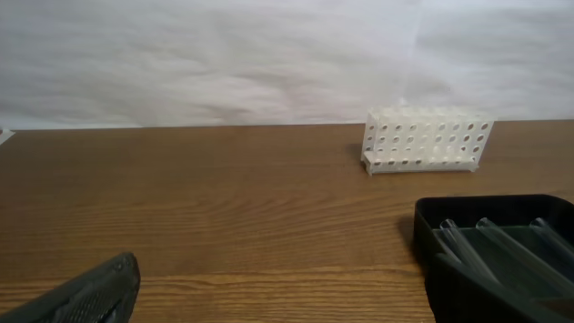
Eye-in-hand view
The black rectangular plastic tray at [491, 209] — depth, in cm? 35.7 cm.
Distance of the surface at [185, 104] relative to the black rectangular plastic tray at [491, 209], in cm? 54.5 cm.
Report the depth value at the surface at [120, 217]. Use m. 0.377 m.
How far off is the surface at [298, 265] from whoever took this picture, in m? 0.314 m.
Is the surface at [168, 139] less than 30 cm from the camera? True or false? False.
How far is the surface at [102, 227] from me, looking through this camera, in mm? 360 mm.
